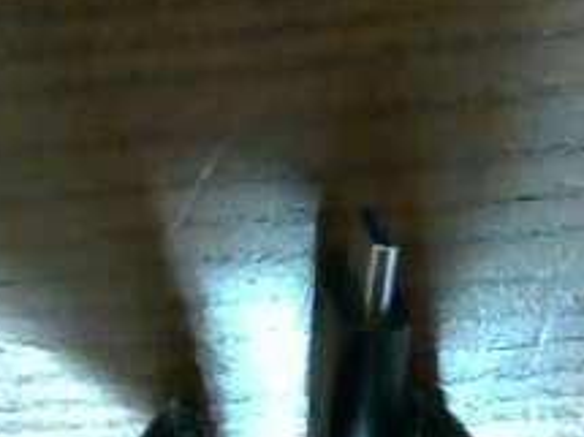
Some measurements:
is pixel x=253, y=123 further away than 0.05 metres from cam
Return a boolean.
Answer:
True
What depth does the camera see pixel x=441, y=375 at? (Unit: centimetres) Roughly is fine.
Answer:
Maybe 9 centimetres.
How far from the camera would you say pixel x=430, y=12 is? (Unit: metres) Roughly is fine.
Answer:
Its depth is about 0.07 metres.
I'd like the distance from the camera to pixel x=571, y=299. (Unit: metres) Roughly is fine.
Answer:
That's 0.09 metres.
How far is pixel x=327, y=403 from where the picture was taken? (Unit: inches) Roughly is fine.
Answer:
Depth: 4 inches.
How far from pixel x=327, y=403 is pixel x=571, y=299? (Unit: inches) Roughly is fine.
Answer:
Best guess: 1 inch.
